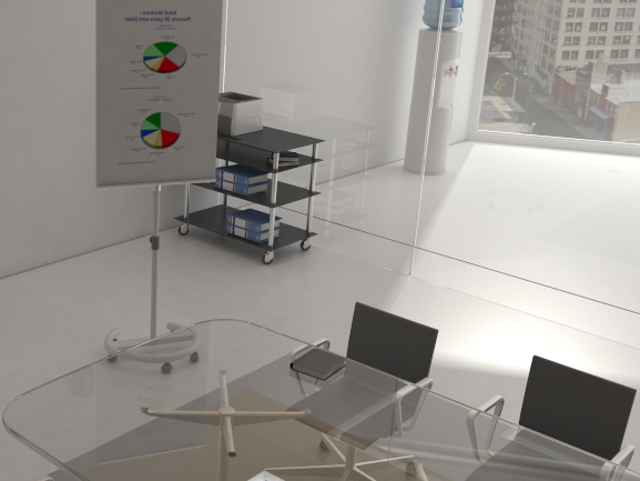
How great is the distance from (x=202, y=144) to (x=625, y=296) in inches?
111

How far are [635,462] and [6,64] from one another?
431 cm

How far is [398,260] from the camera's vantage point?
7171 mm

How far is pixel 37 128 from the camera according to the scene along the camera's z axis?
253 inches

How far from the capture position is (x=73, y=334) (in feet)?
18.9

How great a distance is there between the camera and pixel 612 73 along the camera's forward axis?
5.98 meters

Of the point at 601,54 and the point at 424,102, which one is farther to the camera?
the point at 424,102

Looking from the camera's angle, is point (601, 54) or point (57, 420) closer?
point (57, 420)

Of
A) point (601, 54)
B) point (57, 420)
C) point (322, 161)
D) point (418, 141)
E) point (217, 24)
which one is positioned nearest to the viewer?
point (57, 420)

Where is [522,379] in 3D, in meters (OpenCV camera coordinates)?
(1.15, 0.79, 5.71)

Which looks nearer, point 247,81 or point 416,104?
point 416,104

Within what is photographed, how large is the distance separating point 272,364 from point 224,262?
3173 mm

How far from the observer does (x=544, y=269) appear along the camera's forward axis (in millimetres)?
6507

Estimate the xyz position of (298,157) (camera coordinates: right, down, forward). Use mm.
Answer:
(-153, -594, 7051)

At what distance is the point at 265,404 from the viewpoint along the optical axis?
12.0 ft

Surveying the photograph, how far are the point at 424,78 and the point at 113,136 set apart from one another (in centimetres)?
251

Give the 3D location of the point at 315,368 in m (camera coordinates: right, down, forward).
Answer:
(-0.02, 0.51, 3.92)

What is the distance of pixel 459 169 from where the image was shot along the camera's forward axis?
672 centimetres

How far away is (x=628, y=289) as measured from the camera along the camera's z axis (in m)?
6.21

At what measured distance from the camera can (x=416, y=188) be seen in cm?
695

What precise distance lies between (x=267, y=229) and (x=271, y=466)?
13.3 feet

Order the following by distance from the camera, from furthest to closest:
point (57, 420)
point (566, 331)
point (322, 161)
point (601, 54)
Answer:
point (322, 161), point (566, 331), point (601, 54), point (57, 420)

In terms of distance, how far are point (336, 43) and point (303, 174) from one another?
1033 millimetres
